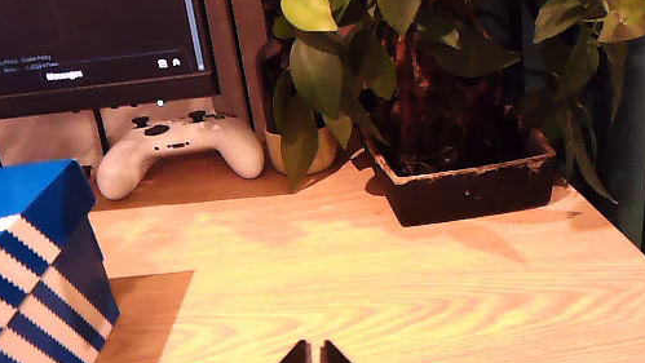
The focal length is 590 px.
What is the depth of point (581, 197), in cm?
45.8
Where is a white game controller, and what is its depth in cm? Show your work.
Position in the image: (123, 167)
Edge pixels: (100, 162), (256, 138)
Size in pixels = sqrt((256 - 100)^2 + (162 - 138)^2) = 158 px
Physical size: about 14.9 cm
Depth = focal length * physical size / size in pixels = 590 * 14.9 / 158 = 55.6 cm
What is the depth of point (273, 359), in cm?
34.1
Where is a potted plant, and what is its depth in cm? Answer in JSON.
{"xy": [402, 23], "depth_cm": 35.8}
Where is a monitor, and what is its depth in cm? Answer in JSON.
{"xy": [14, 18], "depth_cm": 42.1}
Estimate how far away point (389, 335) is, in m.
0.347
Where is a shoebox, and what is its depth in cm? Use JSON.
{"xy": [0, 308], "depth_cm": 26.2}
